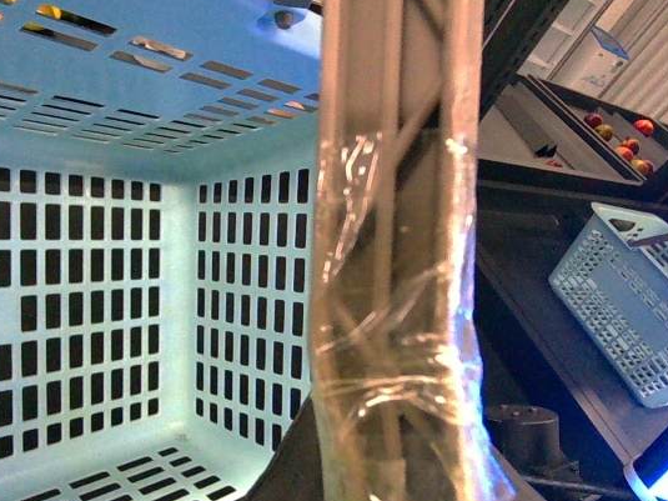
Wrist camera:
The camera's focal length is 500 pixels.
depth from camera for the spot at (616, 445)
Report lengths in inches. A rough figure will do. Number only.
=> 28
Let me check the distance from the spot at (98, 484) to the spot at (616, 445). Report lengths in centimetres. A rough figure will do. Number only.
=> 70
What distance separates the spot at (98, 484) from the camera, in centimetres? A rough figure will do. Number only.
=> 30
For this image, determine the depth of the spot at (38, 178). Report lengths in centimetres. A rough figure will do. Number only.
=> 28
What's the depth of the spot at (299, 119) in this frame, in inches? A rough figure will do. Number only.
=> 10
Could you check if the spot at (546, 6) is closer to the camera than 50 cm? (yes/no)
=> no
